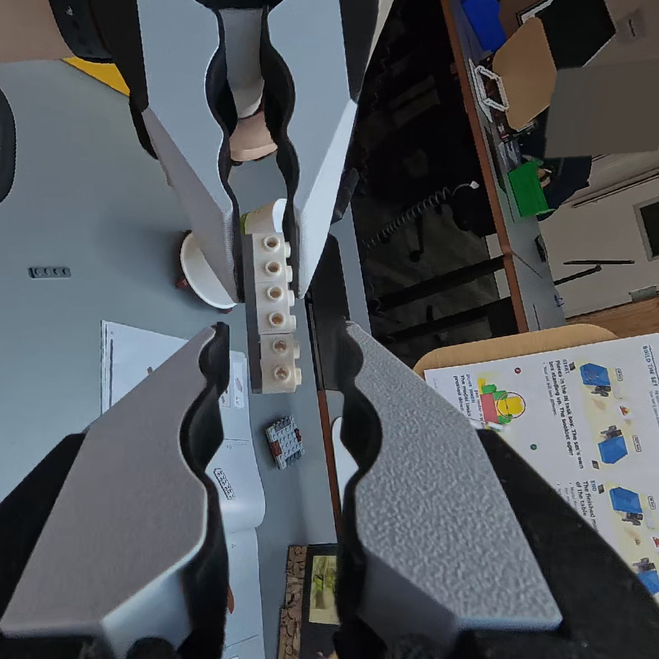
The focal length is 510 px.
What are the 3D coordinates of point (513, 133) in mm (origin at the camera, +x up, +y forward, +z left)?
(796, 2278, -751)

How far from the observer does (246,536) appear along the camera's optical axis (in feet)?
1.62

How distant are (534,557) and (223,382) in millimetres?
80

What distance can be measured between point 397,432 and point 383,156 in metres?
2.76

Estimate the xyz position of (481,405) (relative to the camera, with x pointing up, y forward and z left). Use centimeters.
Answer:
(-9.2, 58.8, -16.9)

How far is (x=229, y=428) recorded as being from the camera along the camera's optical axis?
51.6cm

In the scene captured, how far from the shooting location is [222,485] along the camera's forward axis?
18.55 inches

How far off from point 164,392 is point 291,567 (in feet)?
1.60

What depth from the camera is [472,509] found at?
0.256ft

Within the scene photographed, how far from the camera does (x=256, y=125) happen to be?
0.773 feet

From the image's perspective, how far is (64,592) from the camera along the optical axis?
61mm

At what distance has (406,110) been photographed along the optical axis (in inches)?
121.99

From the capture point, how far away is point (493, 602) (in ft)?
0.21

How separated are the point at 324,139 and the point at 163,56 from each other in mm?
56

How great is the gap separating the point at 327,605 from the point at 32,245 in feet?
1.40

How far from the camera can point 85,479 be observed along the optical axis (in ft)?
0.26

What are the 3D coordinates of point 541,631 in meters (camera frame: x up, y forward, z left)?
(-0.038, 0.062, -0.026)
